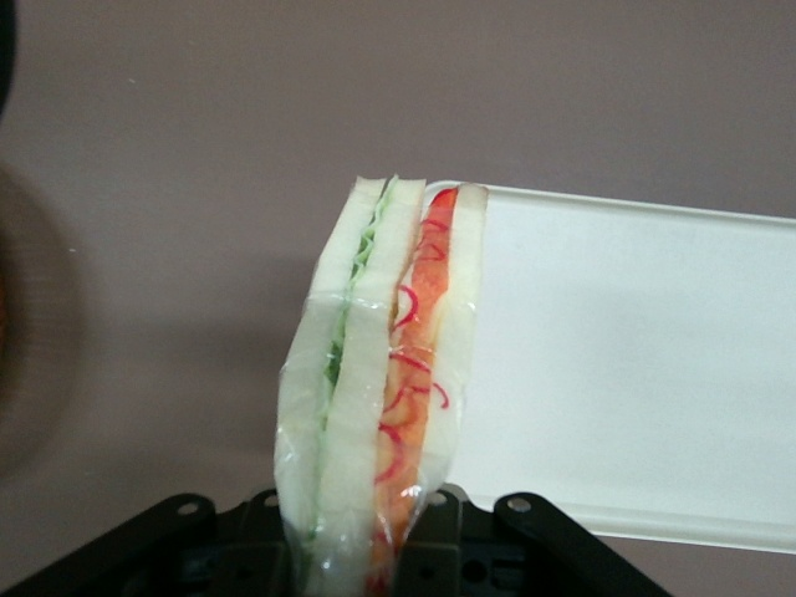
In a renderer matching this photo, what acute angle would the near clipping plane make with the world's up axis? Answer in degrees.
88 deg
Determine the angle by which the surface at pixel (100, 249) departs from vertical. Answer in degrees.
90 deg
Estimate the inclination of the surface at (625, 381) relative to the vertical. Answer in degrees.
90 deg
